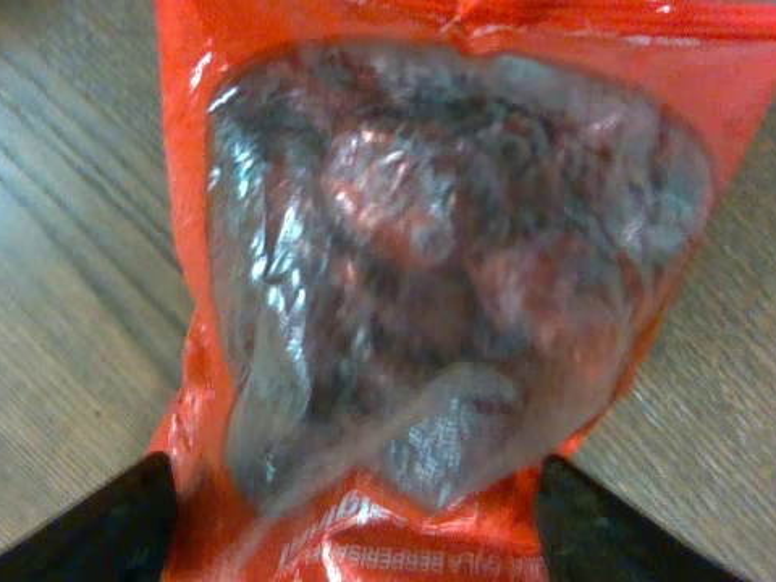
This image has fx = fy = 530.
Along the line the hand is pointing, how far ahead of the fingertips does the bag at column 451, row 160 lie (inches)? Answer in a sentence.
In the pointing direction, the distance still to close between the jaws and the bag at column 451, row 160 is 0.8 in.
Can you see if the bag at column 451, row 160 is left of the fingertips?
nope
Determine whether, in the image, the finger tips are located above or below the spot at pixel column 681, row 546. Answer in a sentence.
In the image, the finger tips are above the spot at pixel column 681, row 546.
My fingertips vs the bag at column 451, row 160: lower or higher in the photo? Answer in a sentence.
In the photo, the fingertips appear lower than the bag at column 451, row 160.
